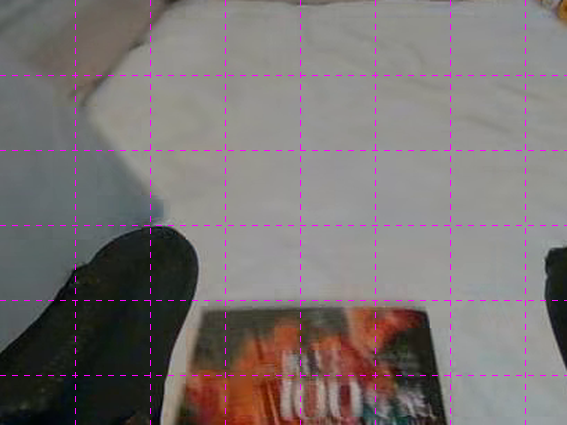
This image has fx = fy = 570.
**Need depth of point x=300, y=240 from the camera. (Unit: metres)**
0.443 m

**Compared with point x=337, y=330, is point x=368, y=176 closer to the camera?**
no

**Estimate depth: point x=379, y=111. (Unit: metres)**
0.641 m

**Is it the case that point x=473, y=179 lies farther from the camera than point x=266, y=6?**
no

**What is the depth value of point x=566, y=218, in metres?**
0.464 m

